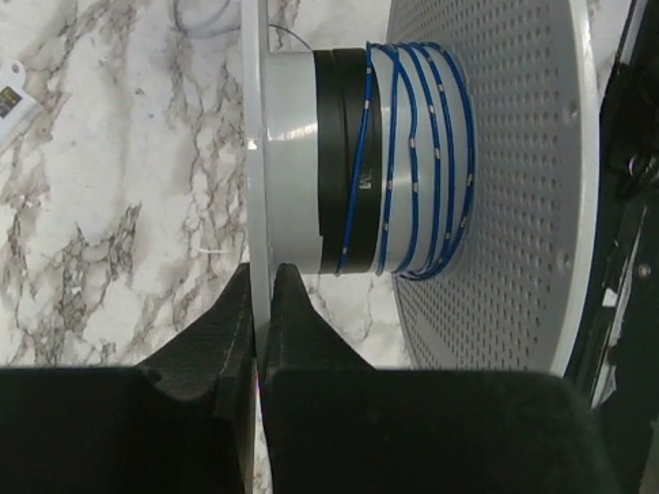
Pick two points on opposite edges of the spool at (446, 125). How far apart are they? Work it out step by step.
Physical size ≈ 7.2 cm
Edge pixels: (246, 125), (597, 125)
Size in pixels = 597 − 246 = 351 px
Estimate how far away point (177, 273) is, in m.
0.47
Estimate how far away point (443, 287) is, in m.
0.18
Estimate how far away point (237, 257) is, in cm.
47.5
